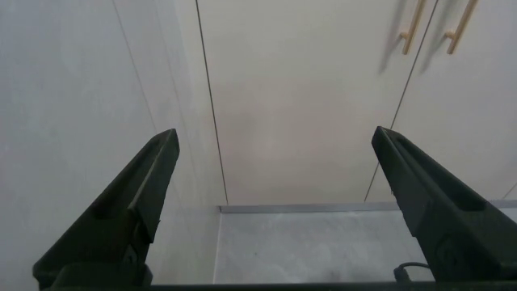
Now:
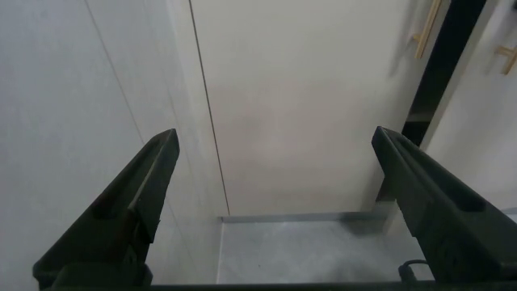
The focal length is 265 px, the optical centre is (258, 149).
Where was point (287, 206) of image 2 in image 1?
[284, 198]
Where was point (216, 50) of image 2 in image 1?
[218, 46]
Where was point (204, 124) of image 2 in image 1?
[206, 117]
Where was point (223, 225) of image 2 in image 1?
[221, 215]
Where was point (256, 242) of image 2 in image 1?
[254, 233]
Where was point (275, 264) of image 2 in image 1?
[272, 253]
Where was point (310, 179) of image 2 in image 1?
[306, 171]
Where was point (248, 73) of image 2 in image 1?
[247, 68]
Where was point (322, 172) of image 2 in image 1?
[317, 165]
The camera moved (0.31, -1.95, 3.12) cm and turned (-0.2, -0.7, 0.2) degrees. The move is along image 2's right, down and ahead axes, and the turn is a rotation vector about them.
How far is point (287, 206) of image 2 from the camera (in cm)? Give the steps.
In image 1: (284, 198)
Lens distortion: small
Without the rotation = (284, 198) rotated by (0.2, 0.7, -0.2) degrees = (287, 197)
Disparity in y = 197 − 206 = -9 px, too small to triangulate
Depth ≈ 73.4 cm
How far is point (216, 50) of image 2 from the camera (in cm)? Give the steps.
In image 1: (218, 46)
Lens distortion: small
Without the rotation = (218, 46) rotated by (0.2, 0.7, -0.2) degrees = (221, 45)
Disparity in x = 221 − 216 = 5 px, too small to triangulate
Depth ≈ 44.6 cm
